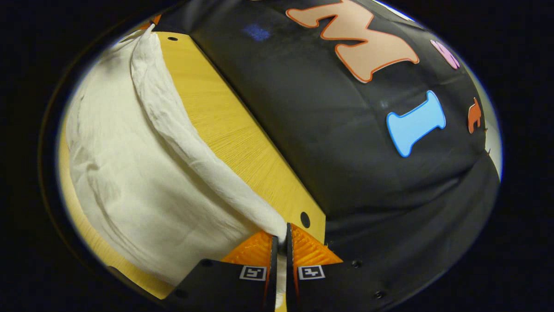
**Question:** Along the viewing direction, how far away is the spot at (318,75)?
**Answer:** The camera is 37.6 cm from the spot at (318,75).

**Question:** Along the viewing direction, how far away is the spot at (349,98)?
**Answer:** The camera is 37.7 cm from the spot at (349,98).

**Question:** Along the viewing direction, how far away is the spot at (401,194)?
**Answer:** The camera is 45.4 cm from the spot at (401,194).

